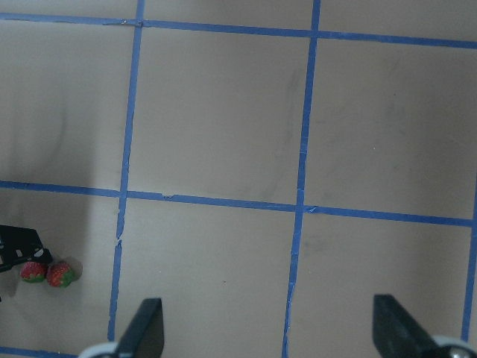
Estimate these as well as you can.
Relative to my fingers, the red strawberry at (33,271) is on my left.
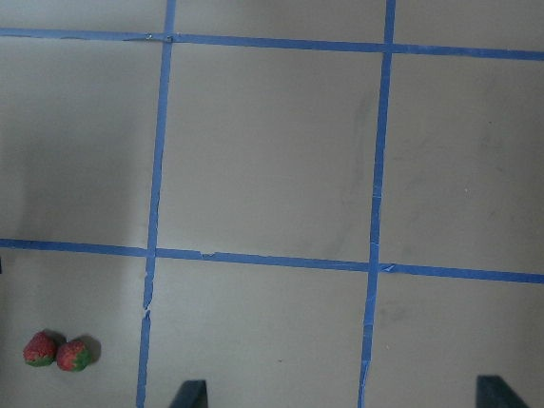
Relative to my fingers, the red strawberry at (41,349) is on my left.
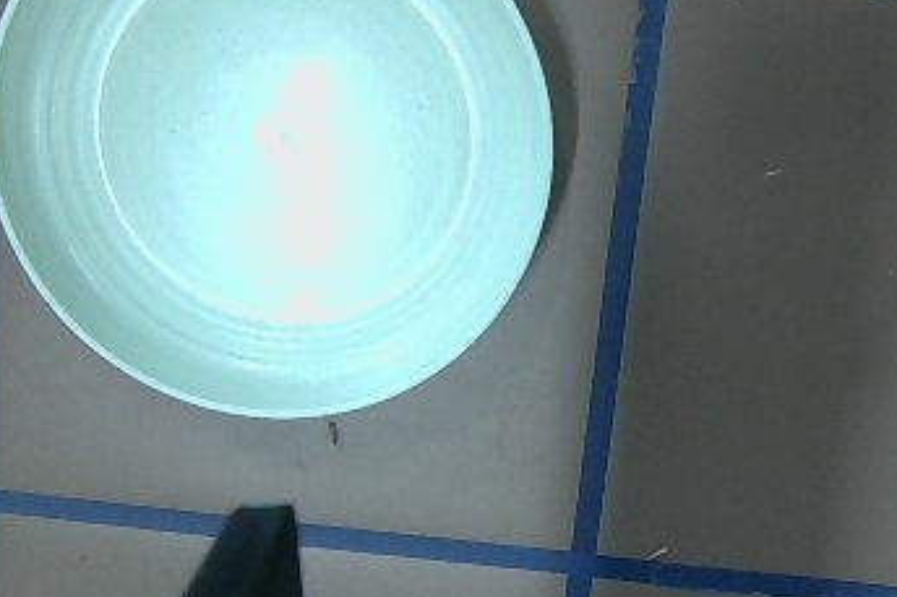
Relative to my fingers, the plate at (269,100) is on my left.
